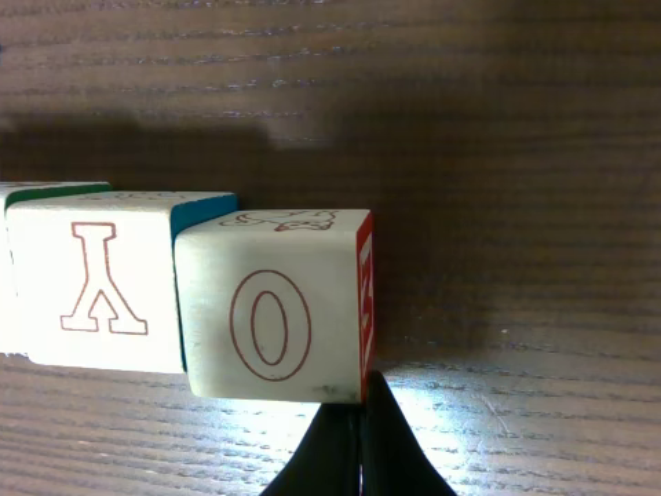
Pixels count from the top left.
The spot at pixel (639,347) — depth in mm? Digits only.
92
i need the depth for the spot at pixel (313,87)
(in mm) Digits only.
93
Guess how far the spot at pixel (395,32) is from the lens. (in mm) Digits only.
88
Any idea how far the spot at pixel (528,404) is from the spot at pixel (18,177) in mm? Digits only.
130
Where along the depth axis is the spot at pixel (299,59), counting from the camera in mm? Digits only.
92
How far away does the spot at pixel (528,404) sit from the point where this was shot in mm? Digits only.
99
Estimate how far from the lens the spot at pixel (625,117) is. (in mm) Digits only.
84
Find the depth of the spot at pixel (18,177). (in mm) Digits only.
108
